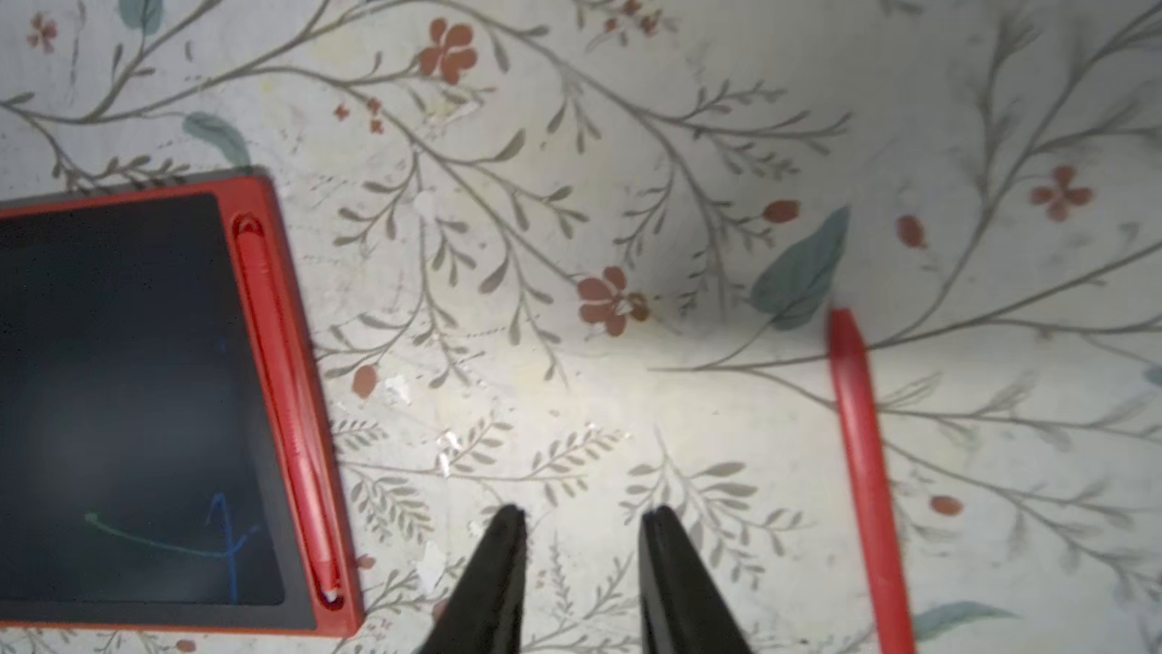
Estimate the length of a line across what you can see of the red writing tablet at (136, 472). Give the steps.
True size ≈ 14.7 cm
Edges: (136, 192), (136, 626)
Apparent size = 626 − 192 = 434 px
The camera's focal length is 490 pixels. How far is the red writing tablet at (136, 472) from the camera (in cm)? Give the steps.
Depth = focal length × true size ÷ apparent size = 490 × 14.7 ÷ 434 = 16.6 cm
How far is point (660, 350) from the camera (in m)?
0.135
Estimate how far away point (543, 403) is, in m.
0.143
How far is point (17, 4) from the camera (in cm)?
14.3
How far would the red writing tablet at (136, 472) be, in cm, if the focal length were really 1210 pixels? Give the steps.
Depth = focal length × true size ÷ apparent size = 1210 × 14.7 ÷ 434 = 41.0 cm
